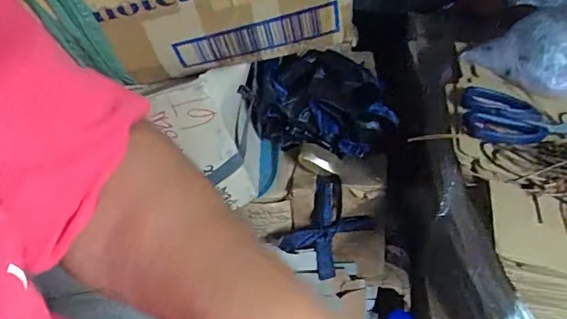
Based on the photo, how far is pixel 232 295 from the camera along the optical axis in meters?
0.209

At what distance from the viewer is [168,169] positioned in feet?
0.885

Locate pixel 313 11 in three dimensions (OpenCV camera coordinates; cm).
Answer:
(2.8, -13.5, 43.4)

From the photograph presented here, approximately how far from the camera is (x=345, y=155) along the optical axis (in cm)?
57.2

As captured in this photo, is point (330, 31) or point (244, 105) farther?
point (244, 105)

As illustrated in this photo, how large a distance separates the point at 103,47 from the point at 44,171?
0.259m

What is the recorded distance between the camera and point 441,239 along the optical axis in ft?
1.910

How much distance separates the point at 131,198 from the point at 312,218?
0.320 metres

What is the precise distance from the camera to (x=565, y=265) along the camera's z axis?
1.127 ft

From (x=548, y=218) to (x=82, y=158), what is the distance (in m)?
0.344

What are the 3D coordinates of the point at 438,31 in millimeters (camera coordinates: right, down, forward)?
(239, -196, 727)

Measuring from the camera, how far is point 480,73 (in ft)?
1.750

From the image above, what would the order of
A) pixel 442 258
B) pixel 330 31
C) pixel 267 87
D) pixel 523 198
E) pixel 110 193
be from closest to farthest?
pixel 110 193 < pixel 523 198 < pixel 330 31 < pixel 267 87 < pixel 442 258

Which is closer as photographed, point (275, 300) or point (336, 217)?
point (275, 300)

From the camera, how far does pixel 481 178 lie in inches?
16.26

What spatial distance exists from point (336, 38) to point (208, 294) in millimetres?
322

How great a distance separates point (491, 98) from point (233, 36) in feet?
0.875

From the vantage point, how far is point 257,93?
53.9 centimetres

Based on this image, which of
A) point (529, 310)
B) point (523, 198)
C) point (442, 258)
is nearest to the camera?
point (529, 310)

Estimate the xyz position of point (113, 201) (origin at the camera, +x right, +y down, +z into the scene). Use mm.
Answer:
(-93, 23, 258)

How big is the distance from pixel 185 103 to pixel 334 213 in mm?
216

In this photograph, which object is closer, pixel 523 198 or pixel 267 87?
pixel 523 198

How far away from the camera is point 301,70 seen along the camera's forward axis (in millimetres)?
540
